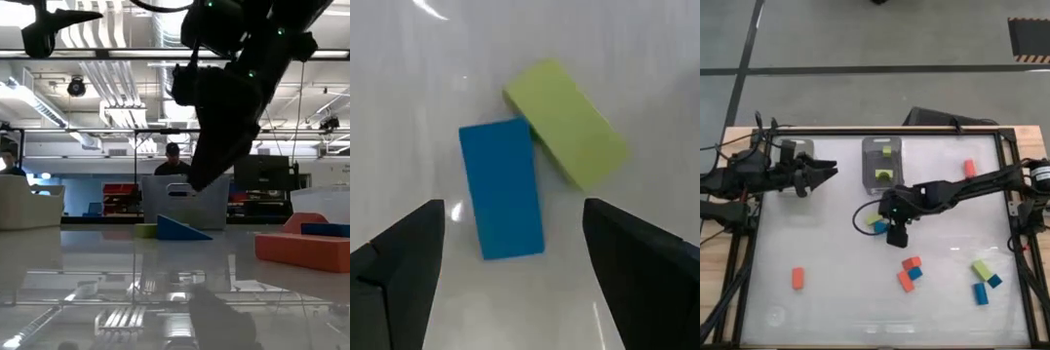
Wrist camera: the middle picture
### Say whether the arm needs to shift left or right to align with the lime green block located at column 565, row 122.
right

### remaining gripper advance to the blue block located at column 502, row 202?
0.037 m

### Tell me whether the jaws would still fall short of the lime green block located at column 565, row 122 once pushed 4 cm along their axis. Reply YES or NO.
YES

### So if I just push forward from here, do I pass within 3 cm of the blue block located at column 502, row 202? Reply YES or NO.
YES

